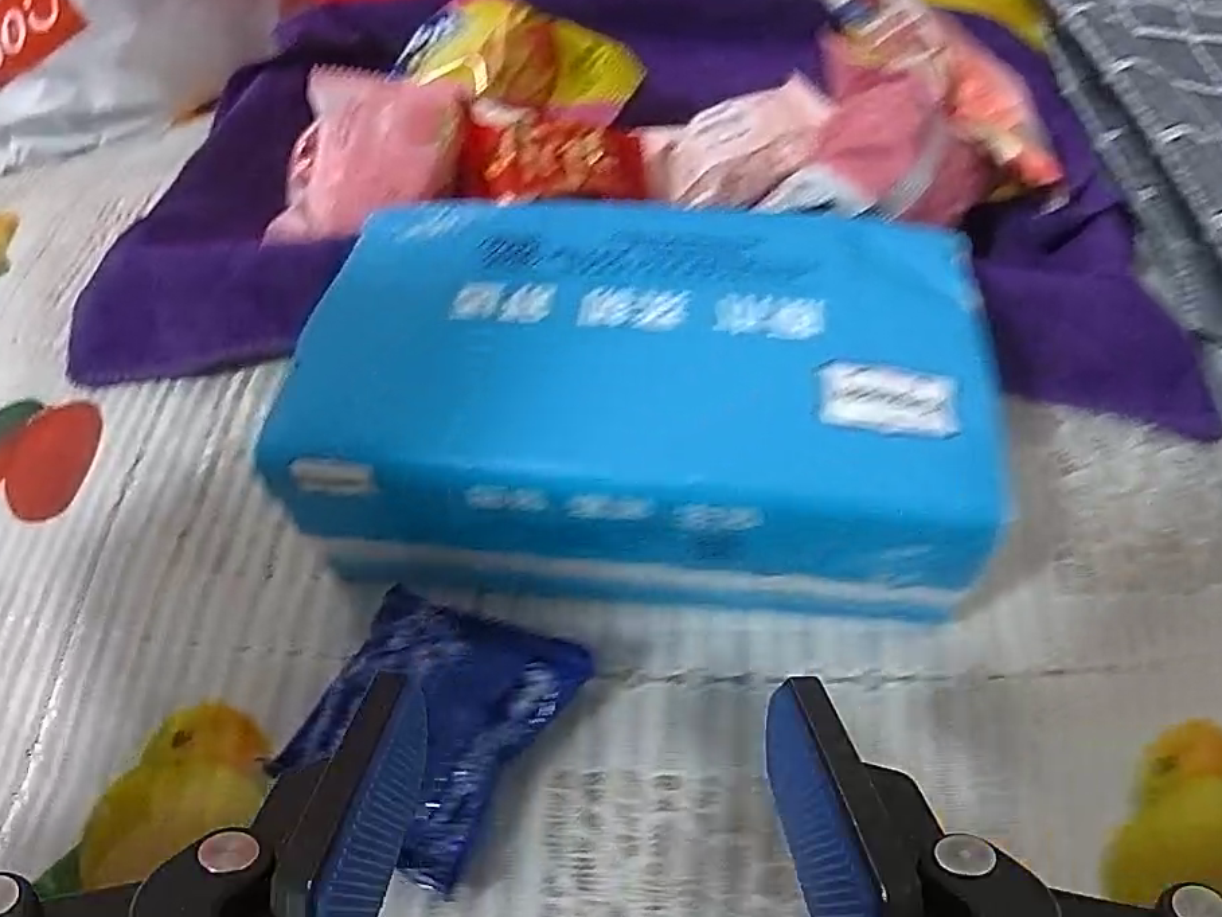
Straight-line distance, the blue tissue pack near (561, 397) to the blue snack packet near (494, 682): 2.4 inches.
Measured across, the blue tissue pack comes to 3.6 inches.
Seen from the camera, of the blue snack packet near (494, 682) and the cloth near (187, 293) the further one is the cloth.
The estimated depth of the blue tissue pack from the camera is 6.3 inches.
